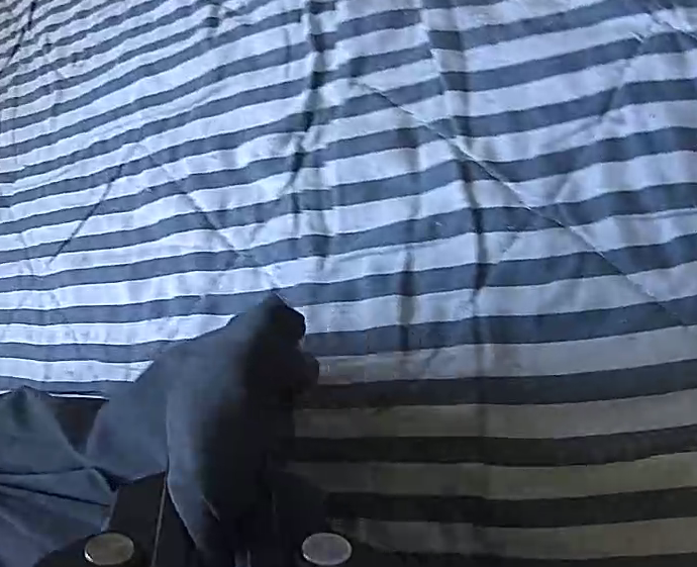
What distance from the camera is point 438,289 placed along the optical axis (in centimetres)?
26.2

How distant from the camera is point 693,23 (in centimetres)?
23.9

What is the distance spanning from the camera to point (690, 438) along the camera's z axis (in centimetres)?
20.2

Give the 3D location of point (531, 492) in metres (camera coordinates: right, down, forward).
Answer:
(0.070, 0.075, 0.219)

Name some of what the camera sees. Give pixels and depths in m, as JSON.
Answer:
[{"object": "striped bed", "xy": [518, 171], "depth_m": 0.264}]

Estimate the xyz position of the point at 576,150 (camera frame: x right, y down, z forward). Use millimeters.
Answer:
(98, -54, 253)

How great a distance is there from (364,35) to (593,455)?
0.231 meters

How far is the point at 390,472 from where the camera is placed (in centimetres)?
24.3

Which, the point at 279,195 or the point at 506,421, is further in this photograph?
the point at 279,195

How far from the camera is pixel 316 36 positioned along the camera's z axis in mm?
334

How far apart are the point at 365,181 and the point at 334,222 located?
2.4 cm

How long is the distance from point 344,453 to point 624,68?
0.203m

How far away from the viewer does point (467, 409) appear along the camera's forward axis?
9.45 inches

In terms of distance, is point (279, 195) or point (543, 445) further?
point (279, 195)

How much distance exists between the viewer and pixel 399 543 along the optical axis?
0.232m

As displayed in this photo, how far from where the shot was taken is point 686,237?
0.732 feet

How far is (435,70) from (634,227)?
0.404 feet
